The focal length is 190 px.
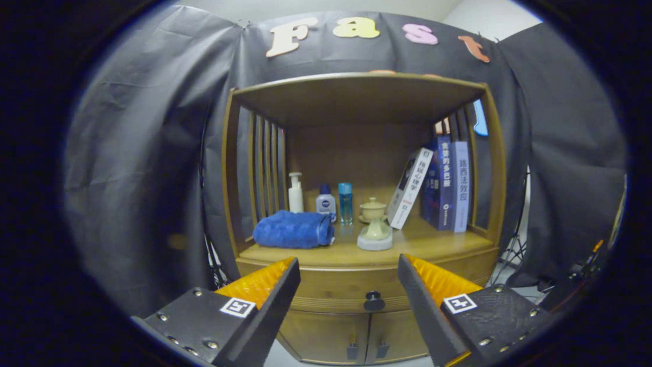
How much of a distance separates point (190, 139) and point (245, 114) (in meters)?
0.27

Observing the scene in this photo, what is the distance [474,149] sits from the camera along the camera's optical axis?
0.35m

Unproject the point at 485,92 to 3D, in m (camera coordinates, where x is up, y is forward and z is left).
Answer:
(0.230, 0.256, -0.330)

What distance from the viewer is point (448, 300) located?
0.06m

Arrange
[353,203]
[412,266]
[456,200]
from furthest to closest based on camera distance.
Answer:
[353,203]
[456,200]
[412,266]

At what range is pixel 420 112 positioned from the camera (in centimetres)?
47.5

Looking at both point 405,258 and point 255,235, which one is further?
point 255,235

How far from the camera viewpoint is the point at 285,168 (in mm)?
646

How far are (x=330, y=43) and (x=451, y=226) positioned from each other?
0.98 meters

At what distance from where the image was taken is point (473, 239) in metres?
0.32

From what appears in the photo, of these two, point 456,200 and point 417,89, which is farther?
point 456,200

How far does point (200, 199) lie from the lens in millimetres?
655

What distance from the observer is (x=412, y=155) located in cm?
57.9

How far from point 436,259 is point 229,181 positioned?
426mm

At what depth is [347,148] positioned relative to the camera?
2.140 feet

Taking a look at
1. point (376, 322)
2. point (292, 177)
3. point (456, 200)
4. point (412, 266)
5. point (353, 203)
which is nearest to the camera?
point (412, 266)

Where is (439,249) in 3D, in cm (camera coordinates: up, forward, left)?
(-15.2, 31.2, -22.1)

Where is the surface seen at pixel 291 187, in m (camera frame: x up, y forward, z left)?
(-0.015, 0.653, 0.120)

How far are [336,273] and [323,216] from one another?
18.3 cm

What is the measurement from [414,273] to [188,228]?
0.81 m

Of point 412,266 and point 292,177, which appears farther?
point 292,177

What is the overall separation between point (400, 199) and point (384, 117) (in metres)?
0.30

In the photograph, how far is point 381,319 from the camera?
28.9cm
